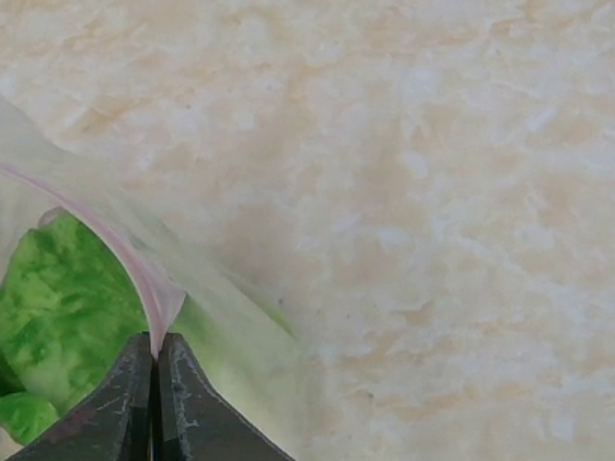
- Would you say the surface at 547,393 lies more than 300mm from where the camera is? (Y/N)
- Y.
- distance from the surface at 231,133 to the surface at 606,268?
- About 265mm.
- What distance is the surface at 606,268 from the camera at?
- About 437mm.
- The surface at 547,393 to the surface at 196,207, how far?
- About 257mm.
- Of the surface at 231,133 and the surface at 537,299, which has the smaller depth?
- The surface at 537,299.
